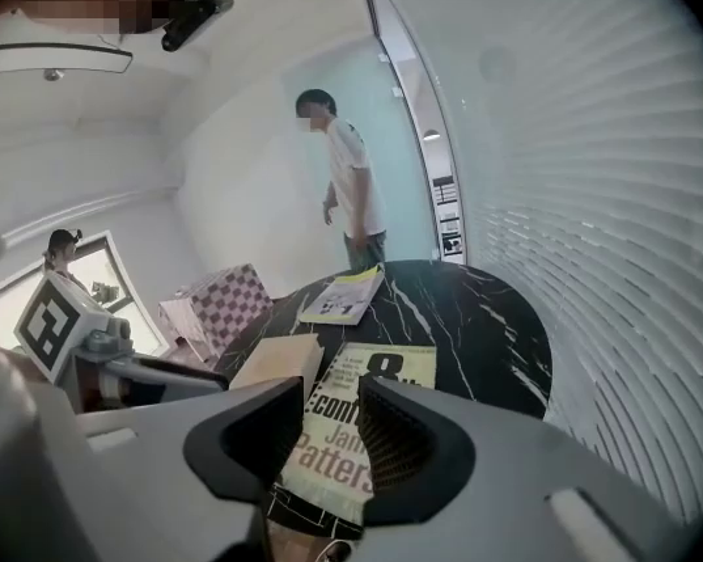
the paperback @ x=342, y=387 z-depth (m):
0.27
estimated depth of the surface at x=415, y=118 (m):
1.34
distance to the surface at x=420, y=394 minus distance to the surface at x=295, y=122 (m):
-1.42
